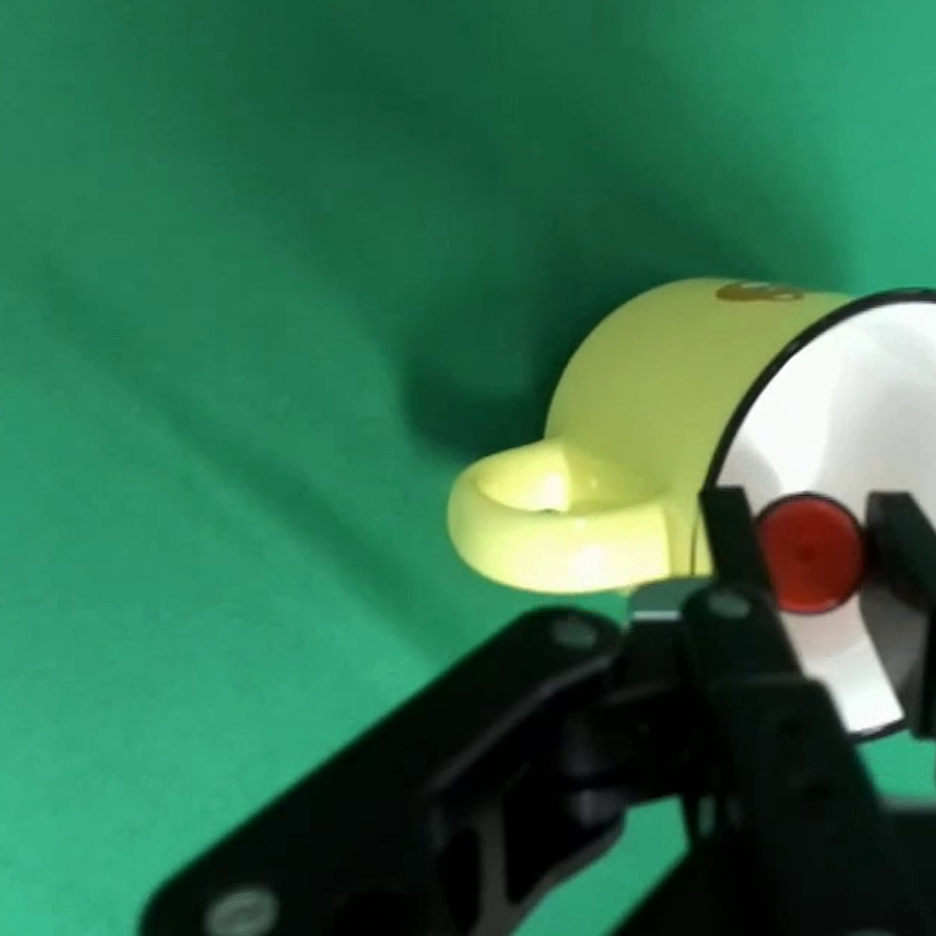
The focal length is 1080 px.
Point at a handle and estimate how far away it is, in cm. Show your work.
Position in the image: (552, 517)
Edge pixels: (449, 526), (664, 507)
Apparent size = sqrt((664 - 449)^2 + (526 - 507)^2) = 216 px
Physical size ≈ 4.5 cm
Distance from the camera = focal length * physical size / apparent size = 1080 * 4.5 / 216 = 22.5 cm
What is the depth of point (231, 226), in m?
0.224
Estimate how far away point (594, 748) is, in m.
0.118
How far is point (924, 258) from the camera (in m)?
0.315
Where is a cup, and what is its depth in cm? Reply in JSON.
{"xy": [904, 395], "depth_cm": 26.1}
